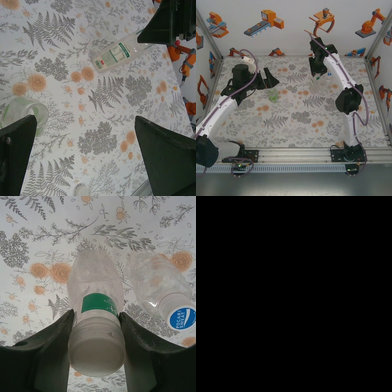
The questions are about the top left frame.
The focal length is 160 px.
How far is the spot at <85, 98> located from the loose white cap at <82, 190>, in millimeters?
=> Approximately 225 mm
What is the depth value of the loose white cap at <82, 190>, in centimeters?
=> Approximately 37.5 cm
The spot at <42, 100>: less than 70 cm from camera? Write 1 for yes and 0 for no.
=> 1
